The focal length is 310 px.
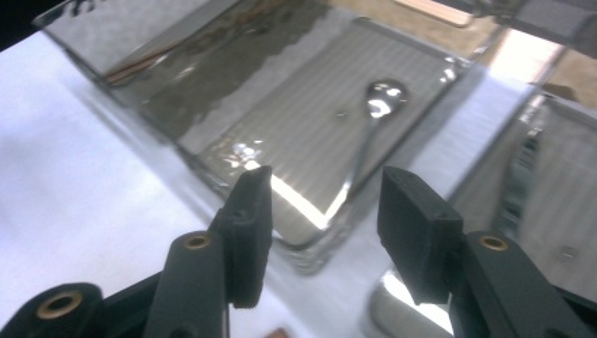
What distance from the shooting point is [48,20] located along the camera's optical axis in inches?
11.28

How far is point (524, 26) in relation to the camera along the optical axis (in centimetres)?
31.5

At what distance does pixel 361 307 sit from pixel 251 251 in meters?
0.159

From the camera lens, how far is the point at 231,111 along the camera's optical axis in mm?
298

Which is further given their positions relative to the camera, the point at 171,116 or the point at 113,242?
the point at 171,116

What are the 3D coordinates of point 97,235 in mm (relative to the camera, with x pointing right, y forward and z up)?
(-164, 249, -55)

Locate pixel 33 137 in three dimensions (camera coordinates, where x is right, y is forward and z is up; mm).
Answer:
(-272, 312, 33)

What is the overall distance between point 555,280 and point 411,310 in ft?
0.313

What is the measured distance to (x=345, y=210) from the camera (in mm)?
236

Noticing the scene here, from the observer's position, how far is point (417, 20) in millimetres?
309

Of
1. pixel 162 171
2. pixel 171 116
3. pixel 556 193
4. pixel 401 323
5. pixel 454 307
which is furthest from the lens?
pixel 171 116

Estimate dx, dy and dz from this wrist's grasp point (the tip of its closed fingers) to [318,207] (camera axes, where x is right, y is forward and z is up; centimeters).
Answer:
(0.8, 12.7, -2.4)

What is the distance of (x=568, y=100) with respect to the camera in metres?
0.264

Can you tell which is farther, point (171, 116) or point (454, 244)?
point (171, 116)

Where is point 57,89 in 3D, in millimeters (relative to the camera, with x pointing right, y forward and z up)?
(-274, 345, 90)

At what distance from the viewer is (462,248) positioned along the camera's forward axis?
0.068 metres

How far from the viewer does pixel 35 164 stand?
29.4 cm

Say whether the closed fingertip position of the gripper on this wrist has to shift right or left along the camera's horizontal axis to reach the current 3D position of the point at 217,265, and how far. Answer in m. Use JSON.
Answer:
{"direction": "left", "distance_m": 0.025}

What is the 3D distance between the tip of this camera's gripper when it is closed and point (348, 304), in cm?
12.7

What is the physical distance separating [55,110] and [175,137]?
0.507 feet

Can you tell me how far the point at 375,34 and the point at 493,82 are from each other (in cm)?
12.8

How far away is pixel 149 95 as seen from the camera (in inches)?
12.70

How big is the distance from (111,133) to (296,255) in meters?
0.224

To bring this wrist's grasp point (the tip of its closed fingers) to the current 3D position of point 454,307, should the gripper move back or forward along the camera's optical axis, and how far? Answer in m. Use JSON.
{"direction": "back", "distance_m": 0.043}

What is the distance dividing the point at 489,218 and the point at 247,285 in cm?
21.2

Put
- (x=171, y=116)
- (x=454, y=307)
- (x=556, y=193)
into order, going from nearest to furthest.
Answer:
(x=454, y=307)
(x=556, y=193)
(x=171, y=116)
